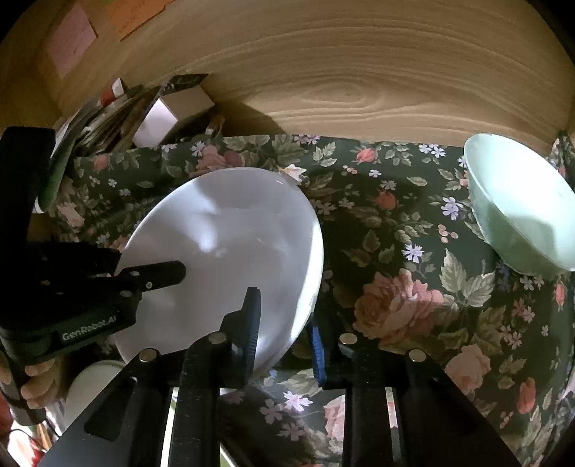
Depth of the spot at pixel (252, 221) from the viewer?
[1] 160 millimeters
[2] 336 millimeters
1
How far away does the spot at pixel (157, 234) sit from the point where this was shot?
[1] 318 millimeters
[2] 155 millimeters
2
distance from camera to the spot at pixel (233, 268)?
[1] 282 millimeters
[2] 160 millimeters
2
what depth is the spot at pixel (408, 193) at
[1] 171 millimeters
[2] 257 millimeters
1
